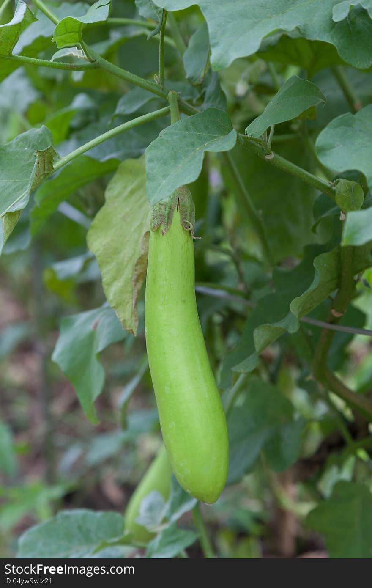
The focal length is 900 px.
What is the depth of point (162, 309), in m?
0.581
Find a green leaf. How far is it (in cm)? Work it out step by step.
Pixel: (118, 248)
Endpoints: (124, 327), (127, 160)
Apparent size = √((127 − 124)² + (327 − 160)²) = 167 px
Actual size ≈ 12.4 cm
Distance from the camera = focal length × actual size ÷ apparent size = 900 × 12.4 ÷ 167 = 66.8 cm
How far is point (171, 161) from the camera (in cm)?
56.6
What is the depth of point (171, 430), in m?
0.569
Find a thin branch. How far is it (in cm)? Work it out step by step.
Pixel: (249, 207)
Endpoints: (224, 151), (271, 265)
Apparent size = √((271 − 224)² + (265 − 151)²) = 123 px
Actual size ≈ 10.8 cm
Distance from the camera = focal length × actual size ÷ apparent size = 900 × 10.8 ÷ 123 = 79.0 cm
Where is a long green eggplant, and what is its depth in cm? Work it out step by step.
Pixel: (182, 363)
Endpoints: (161, 215), (203, 501)
Apparent size = √((203 − 161)² + (501 − 215)²) = 289 px
Actual size ≈ 18.5 cm
Distance from the camera = focal length × actual size ÷ apparent size = 900 × 18.5 ÷ 289 = 57.6 cm
